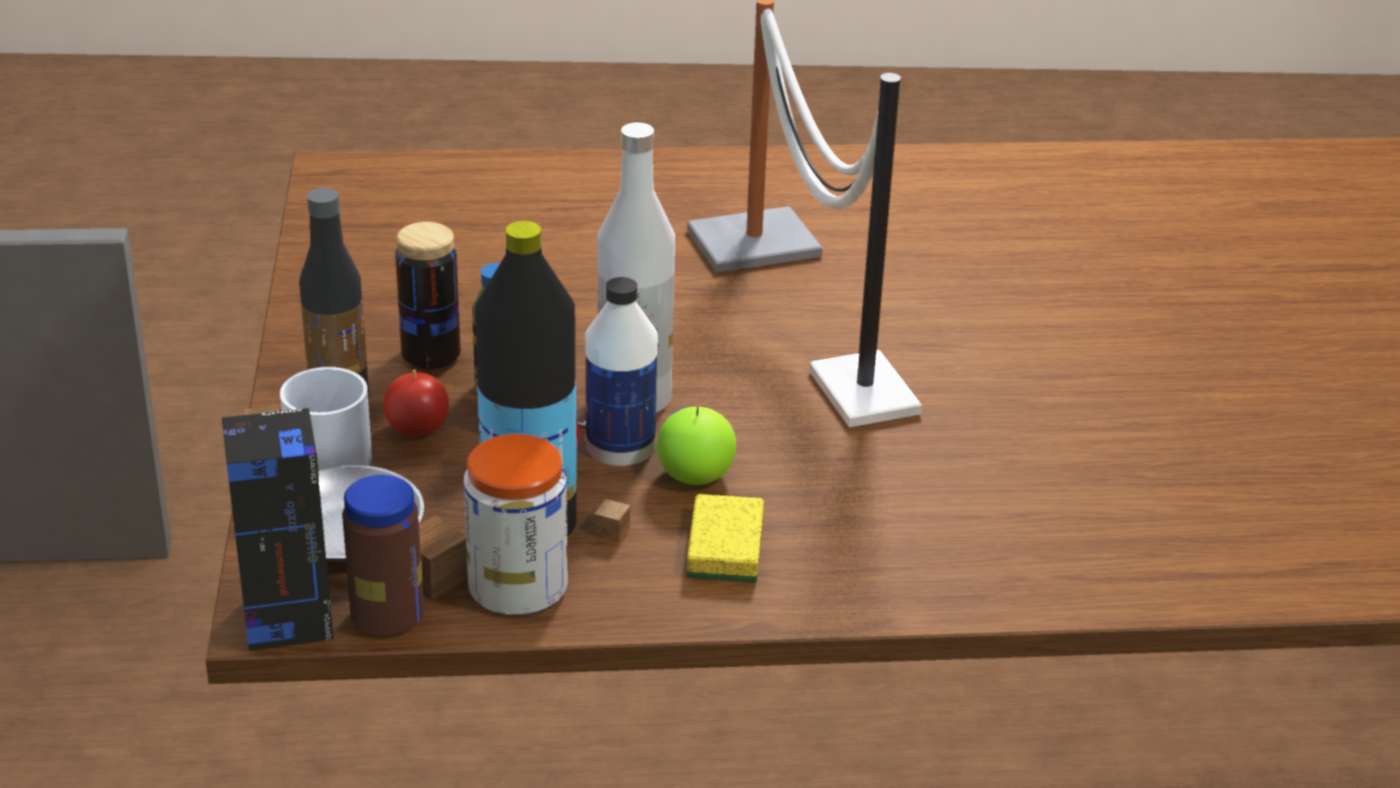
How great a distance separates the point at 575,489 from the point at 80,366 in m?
1.44

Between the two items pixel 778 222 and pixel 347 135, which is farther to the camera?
pixel 347 135

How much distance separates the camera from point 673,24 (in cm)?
489.1

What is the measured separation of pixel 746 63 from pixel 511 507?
3.29 m

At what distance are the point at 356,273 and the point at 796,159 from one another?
1.601 feet

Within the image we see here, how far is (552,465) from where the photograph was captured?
1809mm

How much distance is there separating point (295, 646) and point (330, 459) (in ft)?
0.79

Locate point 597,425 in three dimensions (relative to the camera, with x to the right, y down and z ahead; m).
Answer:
(-0.099, 0.030, 2.039)

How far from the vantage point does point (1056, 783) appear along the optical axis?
297.4 cm

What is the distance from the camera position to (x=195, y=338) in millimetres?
3889

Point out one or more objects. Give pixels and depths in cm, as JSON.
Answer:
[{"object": "box", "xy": [278, 527], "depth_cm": 174.9}, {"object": "bottle", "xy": [528, 353], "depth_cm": 182.5}]

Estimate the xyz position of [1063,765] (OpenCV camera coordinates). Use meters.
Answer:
(0.518, 0.529, 3.005)

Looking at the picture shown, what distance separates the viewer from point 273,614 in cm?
179.6

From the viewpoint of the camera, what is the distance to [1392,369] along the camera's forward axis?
2.24 m

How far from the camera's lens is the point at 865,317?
211.3cm

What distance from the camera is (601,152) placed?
2.61 meters

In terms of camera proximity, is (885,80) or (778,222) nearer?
(885,80)

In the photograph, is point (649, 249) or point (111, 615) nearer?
point (649, 249)
